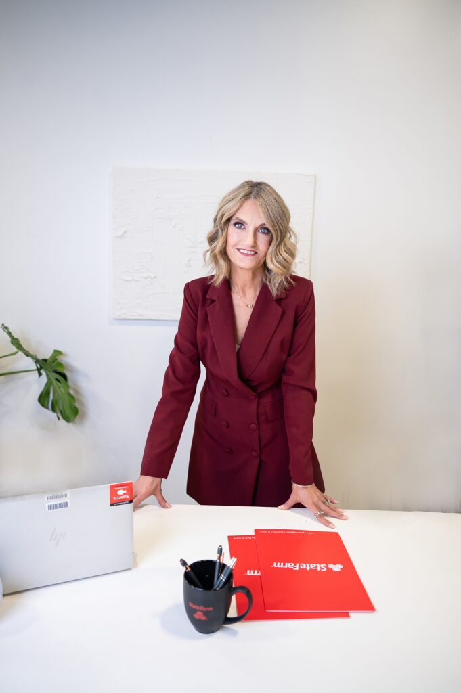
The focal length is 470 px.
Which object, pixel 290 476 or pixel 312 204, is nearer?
pixel 290 476

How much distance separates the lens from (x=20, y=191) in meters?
2.57

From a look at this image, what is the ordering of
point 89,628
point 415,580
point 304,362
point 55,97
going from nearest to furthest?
point 89,628 < point 415,580 < point 304,362 < point 55,97

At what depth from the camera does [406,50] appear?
8.08 ft

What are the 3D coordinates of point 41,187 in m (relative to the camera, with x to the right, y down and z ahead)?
(-1.02, -0.86, 2.57)

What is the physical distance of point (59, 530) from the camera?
105cm

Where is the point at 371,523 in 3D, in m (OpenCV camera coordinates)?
(0.41, 0.52, 1.39)

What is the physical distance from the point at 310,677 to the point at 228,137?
2406 mm

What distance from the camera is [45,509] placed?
1031mm

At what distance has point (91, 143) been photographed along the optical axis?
2.54 meters

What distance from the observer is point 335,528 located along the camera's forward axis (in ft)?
4.44

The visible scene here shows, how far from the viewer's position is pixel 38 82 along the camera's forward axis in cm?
248

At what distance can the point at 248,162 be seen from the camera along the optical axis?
2568 millimetres

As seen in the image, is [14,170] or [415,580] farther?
[14,170]

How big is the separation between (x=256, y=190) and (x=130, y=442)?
5.87 ft

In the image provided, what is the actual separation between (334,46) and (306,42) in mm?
148

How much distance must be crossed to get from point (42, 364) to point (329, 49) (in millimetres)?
2246

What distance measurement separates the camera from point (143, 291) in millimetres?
2660

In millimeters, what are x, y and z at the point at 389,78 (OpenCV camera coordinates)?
(833, -1406, 2486)

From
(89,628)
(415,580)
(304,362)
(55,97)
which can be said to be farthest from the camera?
(55,97)

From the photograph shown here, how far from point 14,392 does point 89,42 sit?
6.34 ft

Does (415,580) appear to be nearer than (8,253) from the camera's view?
Yes

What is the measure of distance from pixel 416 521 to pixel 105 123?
2372mm
